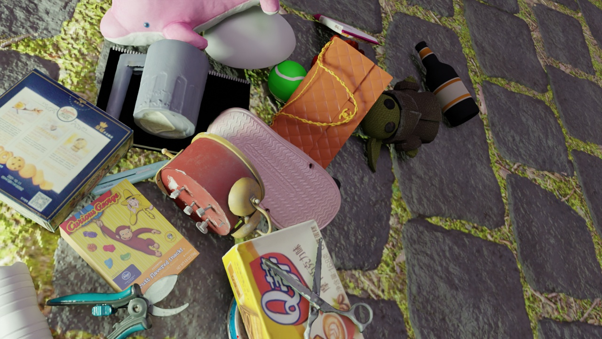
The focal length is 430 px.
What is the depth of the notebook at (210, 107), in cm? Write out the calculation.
Opposite edges: (104, 70), (249, 108)
True size: about 21.5 cm
Size in pixels = sqrt((249 - 104)^2 + (108 - 70)^2) = 150 px
Depth = focal length * true size / size in pixels = 430 * 21.5 / 150 = 61.6 cm
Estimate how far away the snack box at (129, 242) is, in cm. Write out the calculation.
Opposite edges: (100, 195), (178, 274)
True size: about 12.9 cm
Size in pixels = sqrt((178 - 100)^2 + (274 - 195)^2) = 111 px
Depth = focal length * true size / size in pixels = 430 * 12.9 / 111 = 50.0 cm
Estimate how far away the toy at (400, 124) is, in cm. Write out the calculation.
Opposite edges: (368, 164), (438, 102)
True size: about 16.0 cm
Size in pixels = sqrt((438 - 368)^2 + (164 - 102)^2) = 94 px
Depth = focal length * true size / size in pixels = 430 * 16.0 / 94 = 73.2 cm
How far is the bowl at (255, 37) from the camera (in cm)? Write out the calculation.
Opposite edges: (203, 36), (295, 36)
True size: about 14.6 cm
Size in pixels = 295 - 203 = 92 px
Depth = focal length * true size / size in pixels = 430 * 14.6 / 92 = 68.2 cm
